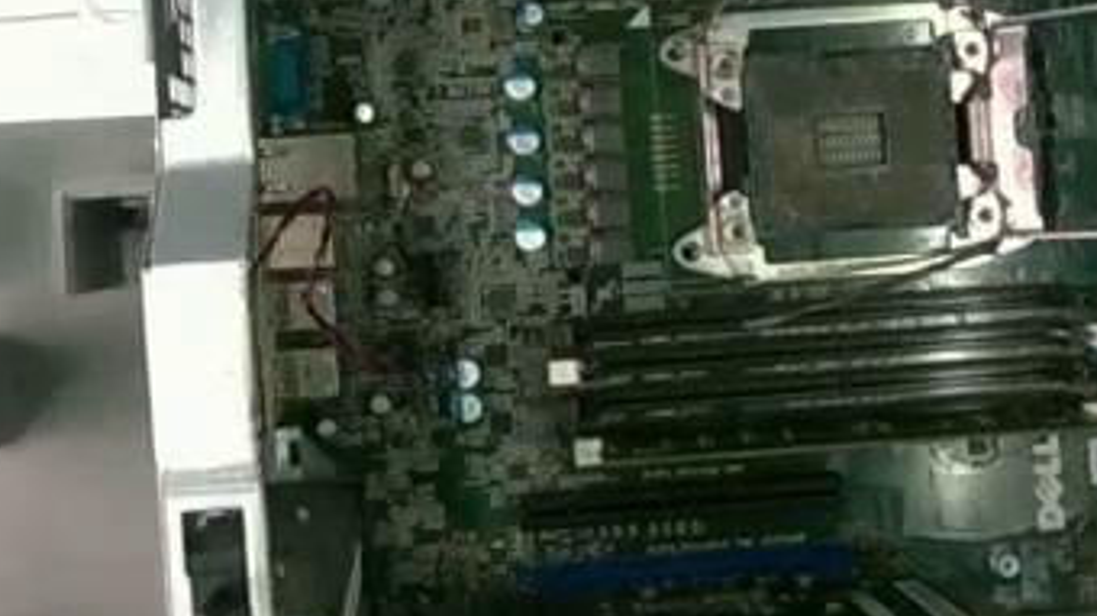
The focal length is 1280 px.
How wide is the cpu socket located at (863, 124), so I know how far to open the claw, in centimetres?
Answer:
Around 8.9 centimetres
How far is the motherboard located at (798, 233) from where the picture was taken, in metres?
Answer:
Around 0.356 metres
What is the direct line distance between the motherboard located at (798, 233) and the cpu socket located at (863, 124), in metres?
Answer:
Around 0.036 metres
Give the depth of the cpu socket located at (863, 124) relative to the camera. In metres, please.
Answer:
Around 0.358 metres
